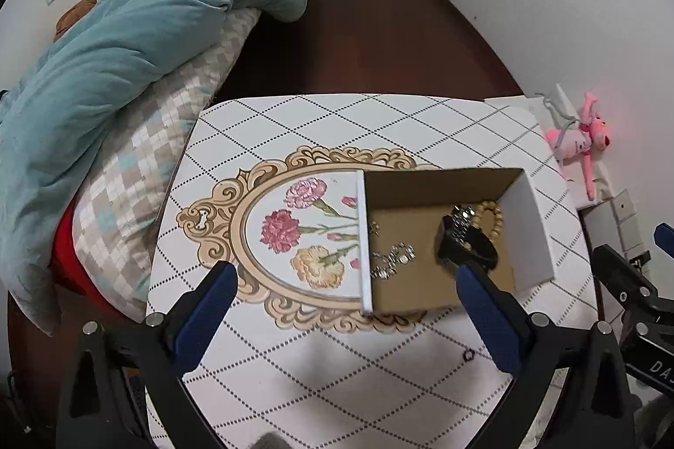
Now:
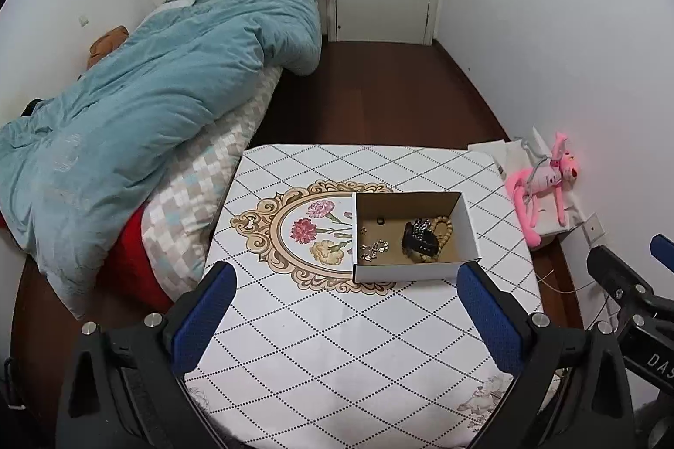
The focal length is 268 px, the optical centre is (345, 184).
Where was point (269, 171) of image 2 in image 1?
[230, 137]
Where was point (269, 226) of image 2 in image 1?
[229, 225]
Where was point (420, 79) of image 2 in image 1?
[421, 27]
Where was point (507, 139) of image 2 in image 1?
[525, 95]
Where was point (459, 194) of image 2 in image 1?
[520, 171]
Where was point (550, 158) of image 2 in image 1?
[579, 120]
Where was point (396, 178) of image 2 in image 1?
[417, 141]
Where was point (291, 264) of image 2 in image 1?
[263, 287]
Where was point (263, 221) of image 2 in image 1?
[220, 216]
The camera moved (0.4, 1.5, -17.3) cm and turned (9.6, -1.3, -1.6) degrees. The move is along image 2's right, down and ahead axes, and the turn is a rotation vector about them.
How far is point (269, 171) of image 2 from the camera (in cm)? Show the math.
Match in image 1: (230, 137)
Lens distortion: too large to triangulate
Estimated depth ≈ 52.6 cm
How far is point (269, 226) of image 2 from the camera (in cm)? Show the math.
Match in image 1: (229, 225)
Lens distortion: too large to triangulate
Estimated depth ≈ 44.4 cm
